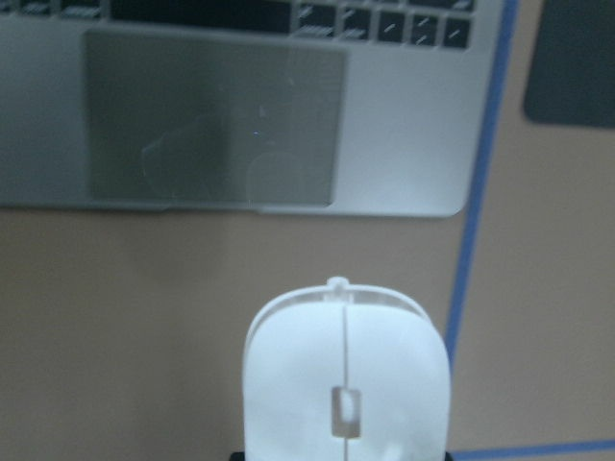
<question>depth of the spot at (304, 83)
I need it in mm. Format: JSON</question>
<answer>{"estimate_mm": 233}</answer>
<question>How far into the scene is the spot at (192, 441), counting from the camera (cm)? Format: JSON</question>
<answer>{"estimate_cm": 30.0}</answer>
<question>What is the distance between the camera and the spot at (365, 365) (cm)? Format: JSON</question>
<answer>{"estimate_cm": 11.5}</answer>
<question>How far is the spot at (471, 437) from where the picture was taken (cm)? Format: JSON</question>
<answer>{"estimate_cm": 32.7}</answer>
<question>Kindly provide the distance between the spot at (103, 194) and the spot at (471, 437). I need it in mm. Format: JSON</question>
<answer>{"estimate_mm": 300}</answer>
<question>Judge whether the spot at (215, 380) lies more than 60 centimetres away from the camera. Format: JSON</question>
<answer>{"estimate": false}</answer>
